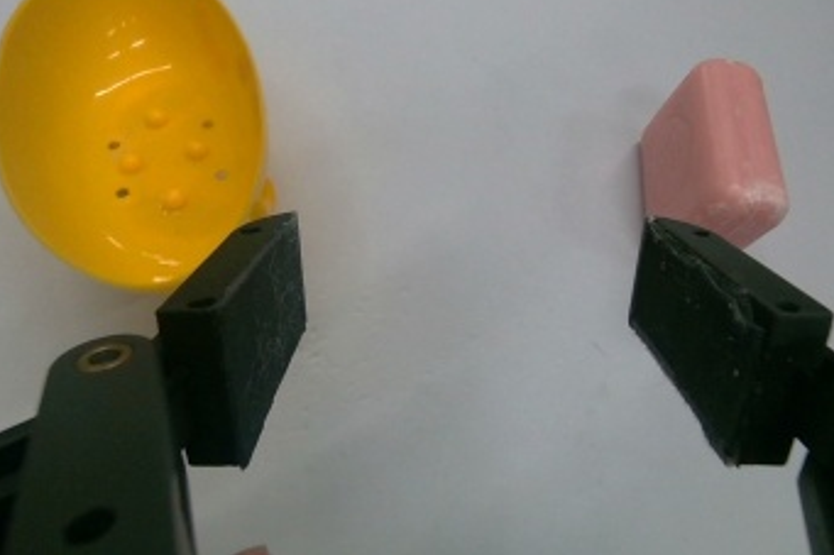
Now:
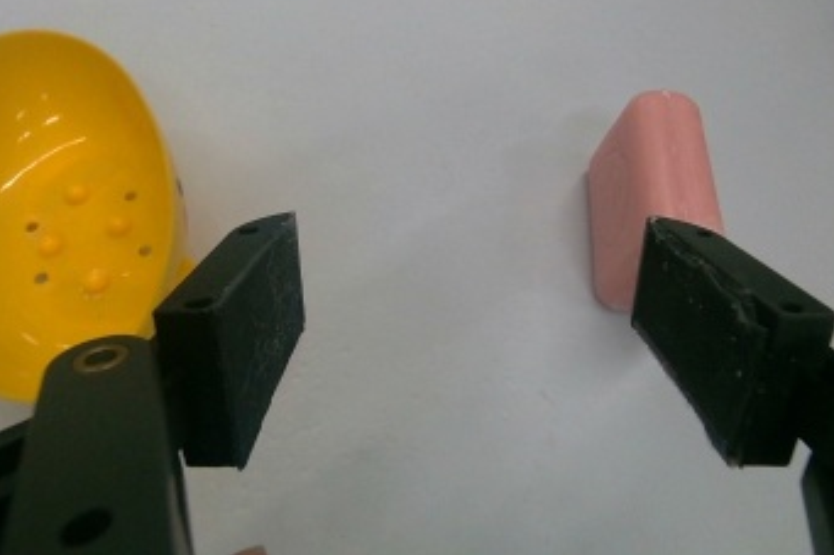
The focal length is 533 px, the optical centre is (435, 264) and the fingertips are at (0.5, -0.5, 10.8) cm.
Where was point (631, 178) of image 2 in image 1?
[693, 140]
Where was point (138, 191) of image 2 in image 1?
[215, 121]
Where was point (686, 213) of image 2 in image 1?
[749, 173]
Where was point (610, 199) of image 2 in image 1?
[666, 163]
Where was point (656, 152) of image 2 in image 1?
[720, 115]
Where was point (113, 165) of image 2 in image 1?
[193, 94]
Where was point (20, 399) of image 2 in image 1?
[122, 288]
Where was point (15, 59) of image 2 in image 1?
out of view
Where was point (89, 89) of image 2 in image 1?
[177, 16]
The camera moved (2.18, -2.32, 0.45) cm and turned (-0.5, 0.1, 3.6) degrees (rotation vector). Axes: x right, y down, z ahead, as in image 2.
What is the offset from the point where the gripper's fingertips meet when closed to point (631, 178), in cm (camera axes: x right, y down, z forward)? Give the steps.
Match in image 1: (693, 140)
Lens distortion: small
Corrected for the turn = (693, 140) rotated by (0.5, -0.1, -3.6) degrees = (684, 119)
Parallax in y = 119 − 178 = -59 px
Pixels from centre = 119 − 264 = -145 px
Depth = (focal length × move down − pixels from centre × move ahead) ÷ parallax = (533 × (-2.32) − (-145) × 0.45) ÷ (-59) = (-1236.56 − (-65.25)) ÷ (-59) = -1171.31 ÷ (-59) = 19.9 cm
Right of the camera = (x − centre x) × depth ÷ focal length = (631 − 435) × 19.9 ÷ 533 = 7.3 cm
Down from the camera = (y − centre y) × depth ÷ focal length = (178 − 264) × 19.9 ÷ 533 = -3.2 cm
Offset = (right, down, depth) − fingertips = (7.3, -3.2, 19.9) − (0.5, -0.5, 10.8) = (6.8, -2.7, 9.1) cm
Between the fingers? no
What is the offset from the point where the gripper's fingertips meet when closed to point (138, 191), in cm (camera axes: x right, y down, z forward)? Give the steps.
Match in image 1: (215, 121)
Lens distortion: small
Corrected for the turn = (215, 121) rotated by (0.5, -0.1, -3.6) degrees = (205, 130)
Parallax in x = 205 − 138 = 67 px
Pixels from centre = 205 − 435 = -230 px
Depth = (focal length × move right − pixels from centre × move ahead) ÷ parallax = (533 × 2.18 − (-230) × 0.45) ÷ 67 = (1161.94 − (-103.5)) ÷ 67 = 1265.44 ÷ 67 = 18.9 cm
Right of the camera = (x − centre x) × depth ÷ focal length = (138 − 435) × 18.9 ÷ 533 = -10.5 cm
Down from the camera = (y − centre y) × depth ÷ focal length = (191 − 264) × 18.9 ÷ 533 = -2.6 cm
Offset = (right, down, depth) − fingertips = (-10.5, -2.6, 18.9) − (0.5, -0.5, 10.8) = (-11.0, -2.1, 8.1) cm
Between the fingers? no
